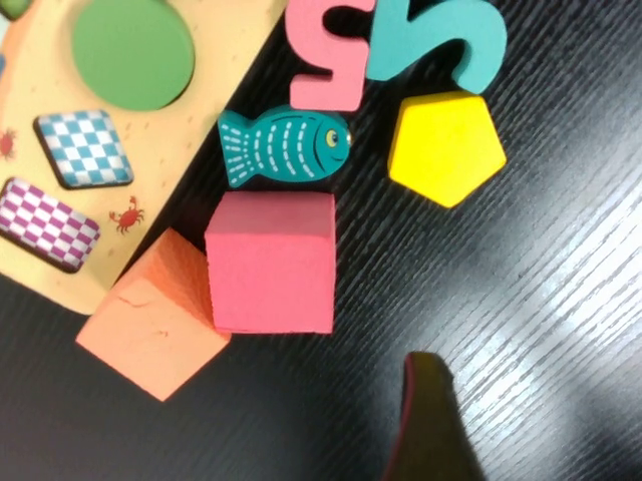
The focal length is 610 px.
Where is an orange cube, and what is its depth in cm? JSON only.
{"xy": [151, 321], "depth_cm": 18.9}
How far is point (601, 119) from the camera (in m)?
0.191
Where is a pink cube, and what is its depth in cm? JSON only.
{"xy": [272, 261], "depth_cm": 17.8}
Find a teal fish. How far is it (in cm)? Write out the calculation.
Position in the image: (286, 147)
Edges: (222, 150), (350, 139)
Apparent span = sqrt((350 - 222)^2 + (150 - 139)^2) = 128 px
Actual span: about 3.9 cm
Depth = focal length * actual span / apparent span = 610 * 3.9 / 128 = 18.6 cm
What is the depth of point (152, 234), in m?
0.212
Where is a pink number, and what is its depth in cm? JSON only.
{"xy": [326, 51], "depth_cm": 17.5}
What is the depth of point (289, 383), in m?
0.240
